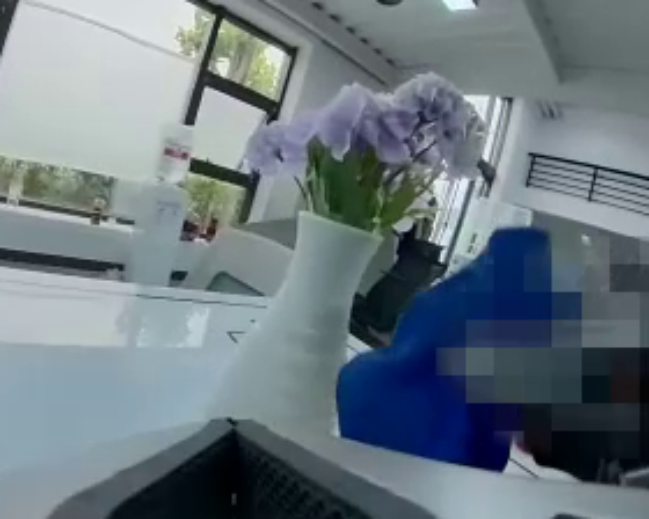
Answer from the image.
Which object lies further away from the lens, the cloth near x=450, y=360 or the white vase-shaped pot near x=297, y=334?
The white vase-shaped pot, it's more distant.
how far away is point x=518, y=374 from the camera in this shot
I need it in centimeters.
Around 14.7 cm.
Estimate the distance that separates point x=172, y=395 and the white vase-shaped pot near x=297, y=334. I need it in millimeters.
About 163 mm apart.
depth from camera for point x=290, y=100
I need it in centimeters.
That's 336.4 cm.
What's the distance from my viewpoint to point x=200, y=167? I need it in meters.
Its depth is about 3.158 m.
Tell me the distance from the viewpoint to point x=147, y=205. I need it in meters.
Around 2.334 m.
